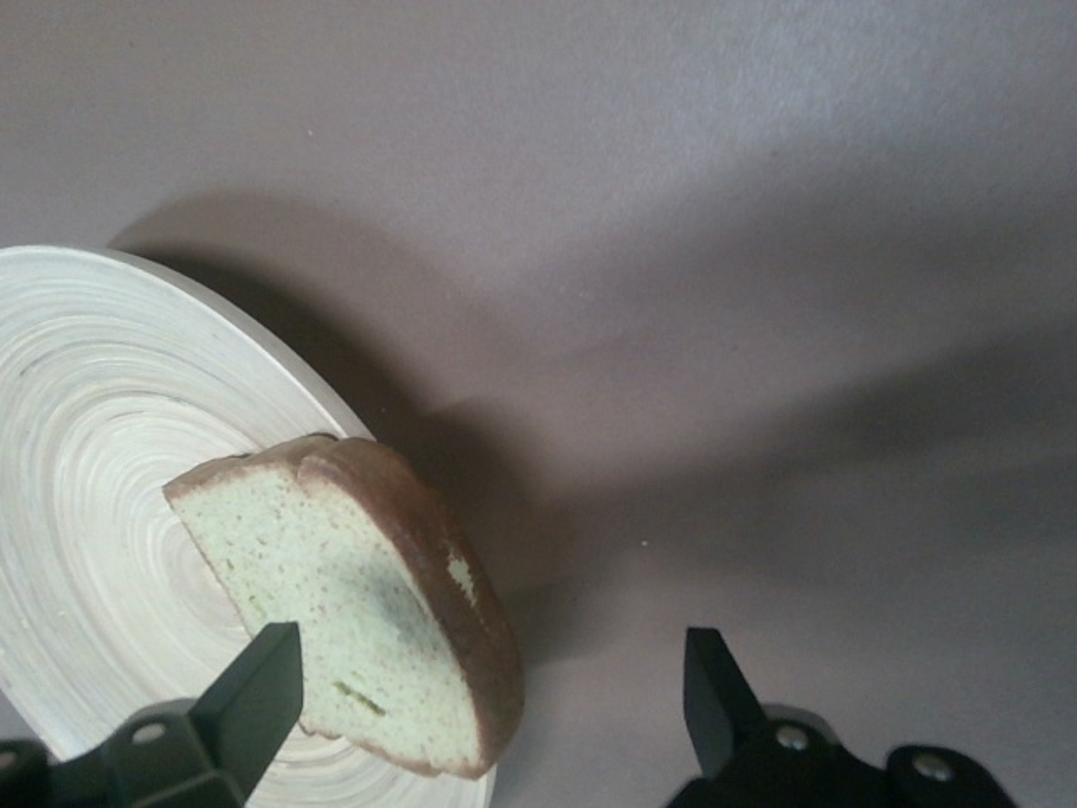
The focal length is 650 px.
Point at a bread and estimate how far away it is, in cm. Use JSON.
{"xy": [320, 531], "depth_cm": 18.1}
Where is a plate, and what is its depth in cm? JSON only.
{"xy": [137, 377], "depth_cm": 24.6}
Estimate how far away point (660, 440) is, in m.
0.20
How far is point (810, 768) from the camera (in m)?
0.10
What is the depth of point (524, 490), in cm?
22.0
